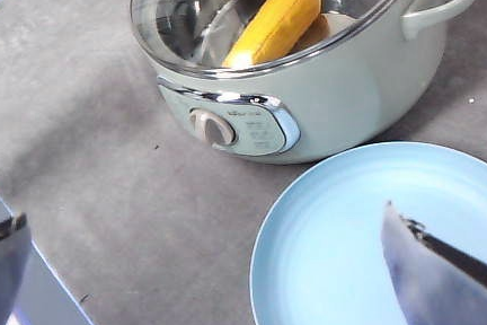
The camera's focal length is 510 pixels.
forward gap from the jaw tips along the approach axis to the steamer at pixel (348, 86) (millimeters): 221
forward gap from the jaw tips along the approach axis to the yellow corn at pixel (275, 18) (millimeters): 322
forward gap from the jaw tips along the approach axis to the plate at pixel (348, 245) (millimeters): 205
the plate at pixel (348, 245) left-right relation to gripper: right
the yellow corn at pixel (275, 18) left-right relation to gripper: right
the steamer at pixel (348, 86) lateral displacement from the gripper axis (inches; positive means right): +3.8
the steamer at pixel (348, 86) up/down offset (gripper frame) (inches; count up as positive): -1.0
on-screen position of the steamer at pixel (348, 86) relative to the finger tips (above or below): above
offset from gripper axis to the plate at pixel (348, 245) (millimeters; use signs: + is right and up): [+103, -145]
